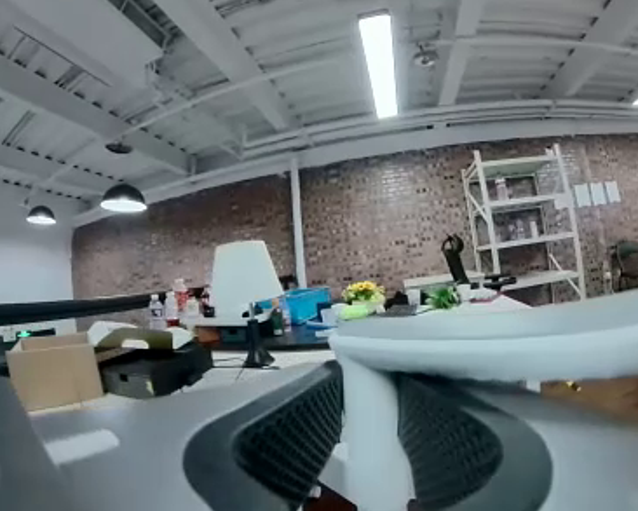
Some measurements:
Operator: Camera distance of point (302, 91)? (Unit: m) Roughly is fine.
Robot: About 2.7 m from the camera.
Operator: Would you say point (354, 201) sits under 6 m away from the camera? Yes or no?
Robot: Yes
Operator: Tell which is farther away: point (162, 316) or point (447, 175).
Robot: Point (447, 175), it's more distant.
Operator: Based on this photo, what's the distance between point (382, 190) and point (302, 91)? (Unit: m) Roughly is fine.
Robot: approx 1.5 m
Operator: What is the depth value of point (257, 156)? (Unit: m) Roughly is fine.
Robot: Point (257, 156) sits about 3.6 m away.
